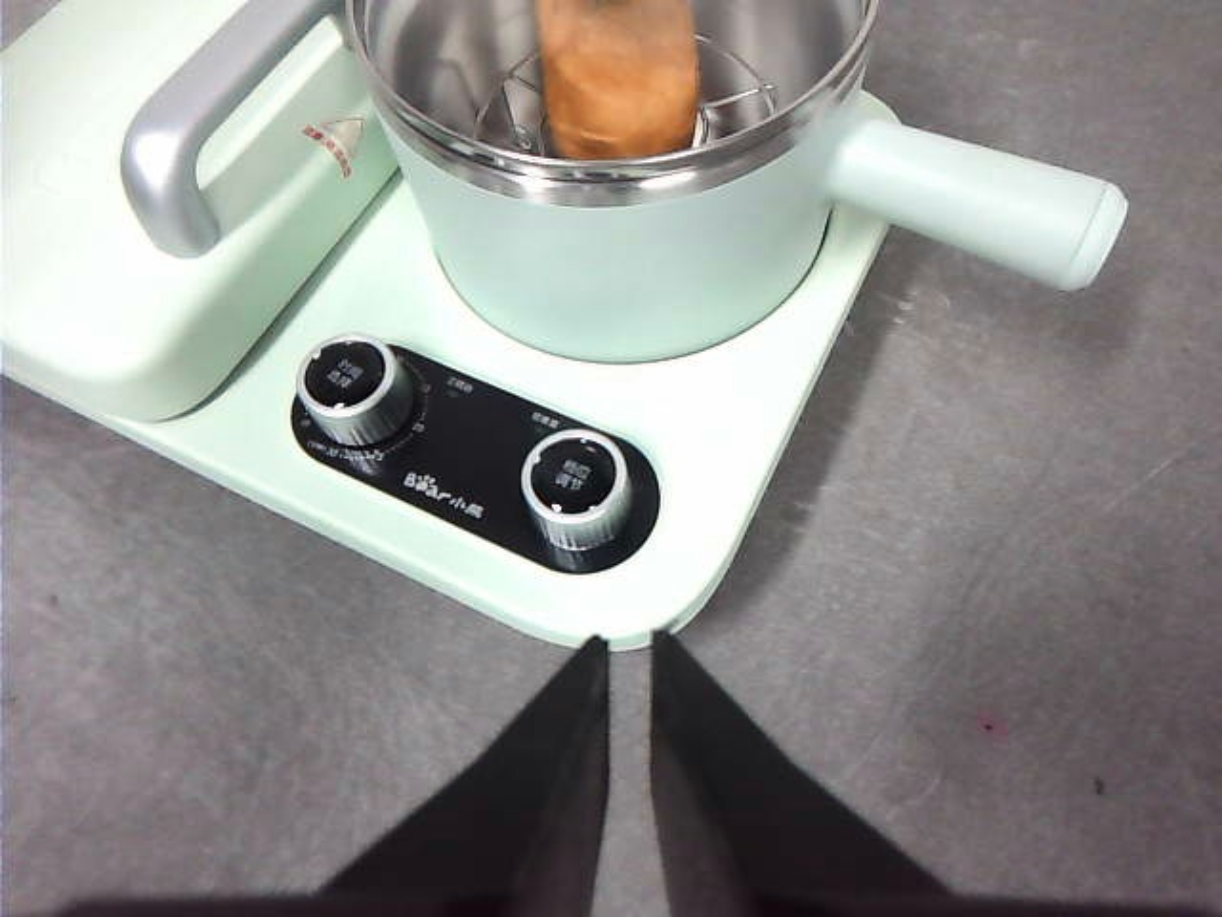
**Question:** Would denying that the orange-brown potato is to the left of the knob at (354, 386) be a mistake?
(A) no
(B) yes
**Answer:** (A)

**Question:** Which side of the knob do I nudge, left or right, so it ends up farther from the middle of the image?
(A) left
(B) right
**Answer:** (B)

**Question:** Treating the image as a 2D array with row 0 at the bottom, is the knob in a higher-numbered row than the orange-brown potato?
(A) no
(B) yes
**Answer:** (A)

